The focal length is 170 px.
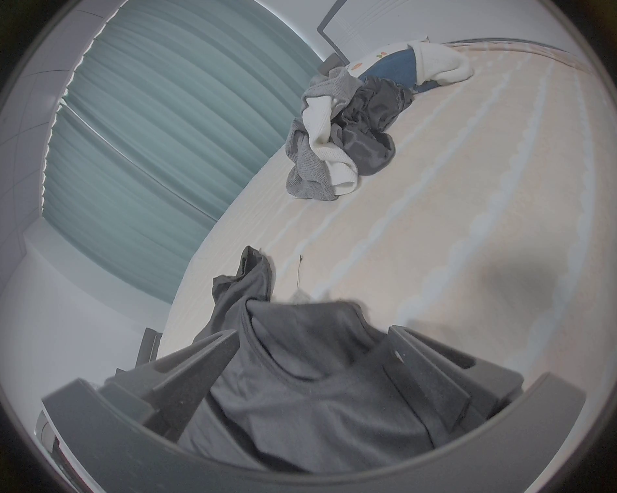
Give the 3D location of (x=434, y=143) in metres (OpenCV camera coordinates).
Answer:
(0.159, -0.130, 0.160)

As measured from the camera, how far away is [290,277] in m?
0.217

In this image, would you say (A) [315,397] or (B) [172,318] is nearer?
(A) [315,397]

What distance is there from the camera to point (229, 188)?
1.413 m

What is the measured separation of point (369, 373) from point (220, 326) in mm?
253

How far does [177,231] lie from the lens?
1487mm

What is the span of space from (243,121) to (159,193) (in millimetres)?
1023

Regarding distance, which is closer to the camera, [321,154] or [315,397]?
[315,397]

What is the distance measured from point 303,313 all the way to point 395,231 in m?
0.110

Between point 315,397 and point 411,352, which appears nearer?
point 411,352

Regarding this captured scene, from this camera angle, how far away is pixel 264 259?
267mm

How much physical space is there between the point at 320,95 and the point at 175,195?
1.691 meters

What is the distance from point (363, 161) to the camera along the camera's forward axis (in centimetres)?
21.2

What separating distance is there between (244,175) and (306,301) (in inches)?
58.96

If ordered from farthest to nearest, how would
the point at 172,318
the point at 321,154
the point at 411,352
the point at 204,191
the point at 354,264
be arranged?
the point at 204,191
the point at 172,318
the point at 321,154
the point at 354,264
the point at 411,352

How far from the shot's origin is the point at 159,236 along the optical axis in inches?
57.36

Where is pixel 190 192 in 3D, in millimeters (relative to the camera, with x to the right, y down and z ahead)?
(-1088, -498, 1321)

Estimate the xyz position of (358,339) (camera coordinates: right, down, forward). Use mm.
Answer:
(35, 65, 107)

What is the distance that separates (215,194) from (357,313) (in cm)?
165.1

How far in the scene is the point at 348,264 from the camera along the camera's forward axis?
16.5 centimetres

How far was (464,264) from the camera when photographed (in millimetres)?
91

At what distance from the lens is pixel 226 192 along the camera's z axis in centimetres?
142.7

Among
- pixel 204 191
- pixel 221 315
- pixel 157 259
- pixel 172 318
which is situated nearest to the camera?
pixel 221 315
